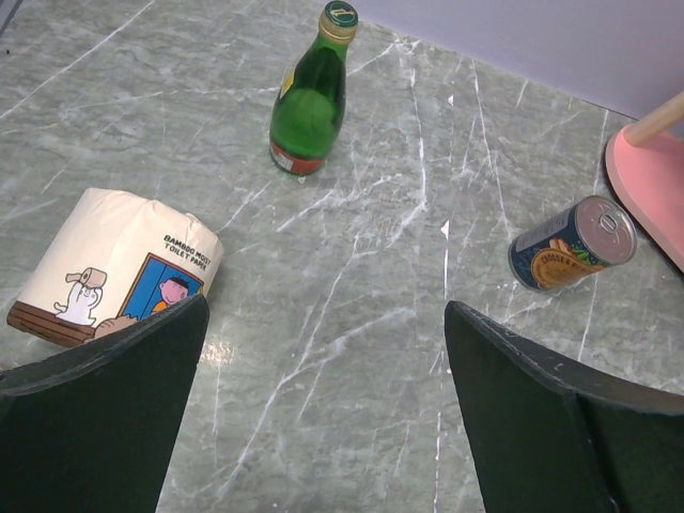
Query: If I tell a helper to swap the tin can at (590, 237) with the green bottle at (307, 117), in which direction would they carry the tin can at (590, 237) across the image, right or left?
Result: Left
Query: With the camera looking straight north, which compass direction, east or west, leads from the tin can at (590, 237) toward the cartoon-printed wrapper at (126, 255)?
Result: West
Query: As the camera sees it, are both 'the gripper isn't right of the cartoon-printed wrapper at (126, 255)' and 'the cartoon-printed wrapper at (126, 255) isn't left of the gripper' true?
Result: No
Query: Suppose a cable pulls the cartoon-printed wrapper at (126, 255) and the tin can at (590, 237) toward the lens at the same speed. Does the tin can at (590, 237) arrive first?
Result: No
